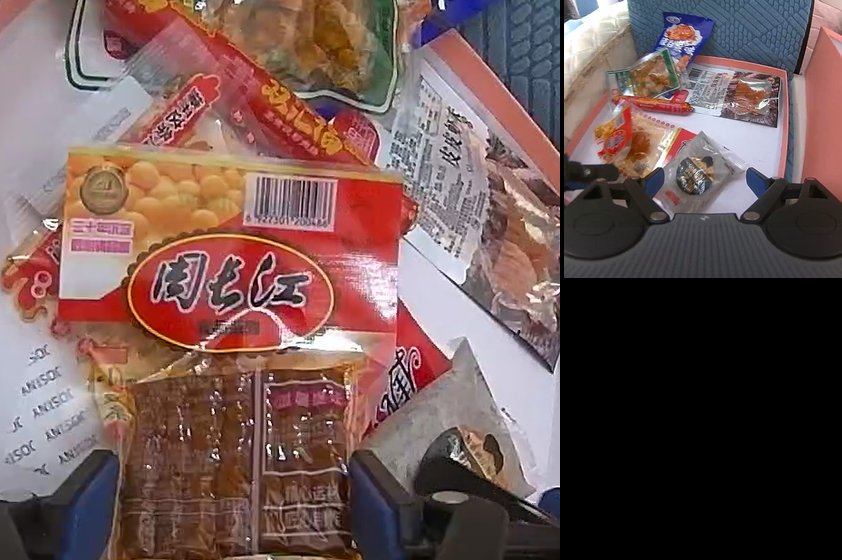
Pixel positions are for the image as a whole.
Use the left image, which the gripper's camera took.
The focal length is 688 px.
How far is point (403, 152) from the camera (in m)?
0.30
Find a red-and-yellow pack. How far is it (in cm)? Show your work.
Position in the image: (229, 319)
Opposite edges: (98, 403), (373, 409)
Size in pixels = √((373 − 98)² + (409 − 403)²) = 275 px
Actual size ≈ 6.8 cm
Distance from the camera = focal length × actual size / size in pixels = 688 × 6.8 / 275 = 17.0 cm
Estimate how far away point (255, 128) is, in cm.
22.6
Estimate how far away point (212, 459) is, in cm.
15.5
